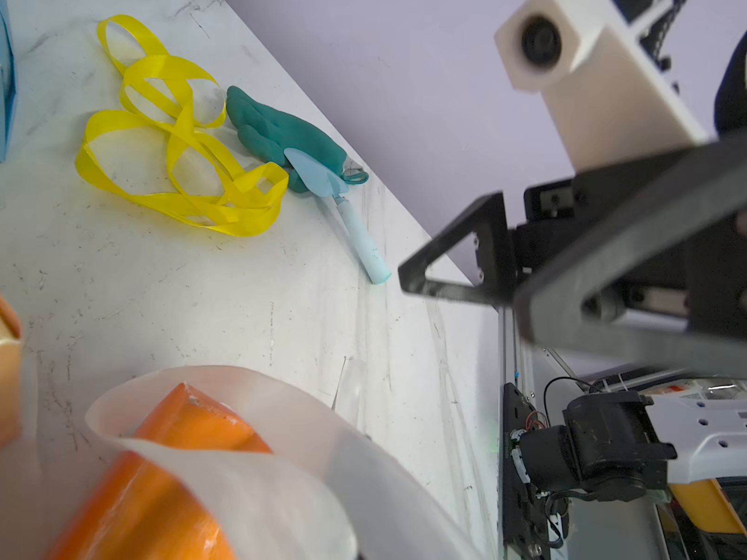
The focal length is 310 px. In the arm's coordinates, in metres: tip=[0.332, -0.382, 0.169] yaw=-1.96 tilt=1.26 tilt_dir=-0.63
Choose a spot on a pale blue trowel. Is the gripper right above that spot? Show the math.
Pale blue trowel: pixel (322, 181)
Spot straight below the gripper: (203, 507)
Error right in the picture ~ 0.035 m
Error up in the picture ~ 0.303 m
Picture right, in the arm's axes = (cos(yaw), sin(yaw)) = (cos(-1.96), sin(-1.96)) = (-0.379, -0.925)
Picture up, in the arm's axes = (-sin(yaw), cos(yaw)) = (0.925, -0.379)
Move = error right * picture right + error up * picture up = 0.035 * (-0.379, -0.925) + 0.303 * (0.925, -0.379) = (0.267, -0.147) m
Goal = tip + move = (0.332, -0.382) + (0.267, -0.147) = (0.599, -0.529) m
Distance to move = sqrt(0.267**2 + (-0.147)**2) = 0.305 m
Lined up (within 0.02 m)? 0.305 >= 0.02, so no
